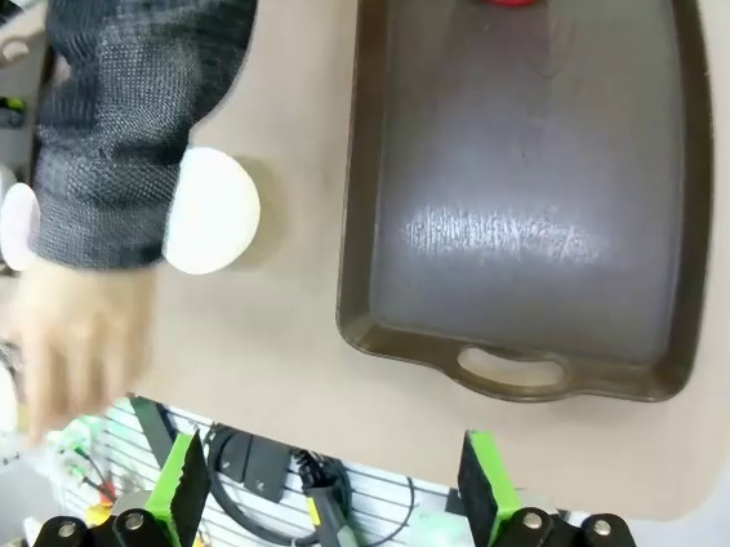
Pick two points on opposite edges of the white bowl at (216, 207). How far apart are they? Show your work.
Real size ≈ 10.5 cm
Opposite edges: (201, 273), (228, 156)
Size in pixels = √((228 − 201)² + (273 − 156)²) = 120 px
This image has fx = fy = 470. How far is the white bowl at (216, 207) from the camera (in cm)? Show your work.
Depth = focal length × real size ÷ size in pixels = 470 × 10.5 ÷ 120 = 41.1 cm
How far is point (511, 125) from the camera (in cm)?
32.1
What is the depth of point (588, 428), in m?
0.33
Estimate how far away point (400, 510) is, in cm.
57.5
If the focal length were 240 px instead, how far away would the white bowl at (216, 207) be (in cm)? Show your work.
Depth = focal length × real size ÷ size in pixels = 240 × 10.5 ÷ 120 = 21.0 cm
